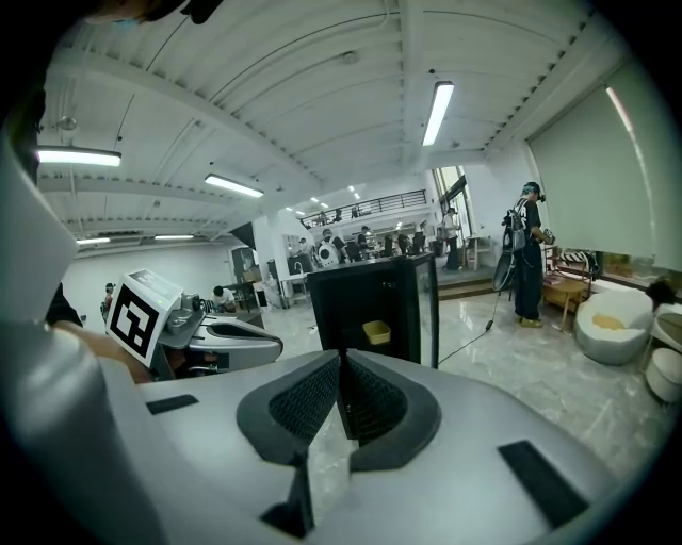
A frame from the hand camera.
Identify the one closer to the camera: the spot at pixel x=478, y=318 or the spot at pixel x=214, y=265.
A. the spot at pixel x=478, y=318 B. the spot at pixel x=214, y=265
A. the spot at pixel x=478, y=318

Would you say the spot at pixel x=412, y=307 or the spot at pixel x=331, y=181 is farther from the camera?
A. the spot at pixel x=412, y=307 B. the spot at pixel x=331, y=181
B. the spot at pixel x=331, y=181

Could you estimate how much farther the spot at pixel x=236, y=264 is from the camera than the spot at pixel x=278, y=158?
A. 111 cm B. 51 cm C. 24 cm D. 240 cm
D. 240 cm

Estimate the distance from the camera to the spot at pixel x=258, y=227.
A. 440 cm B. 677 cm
A. 440 cm

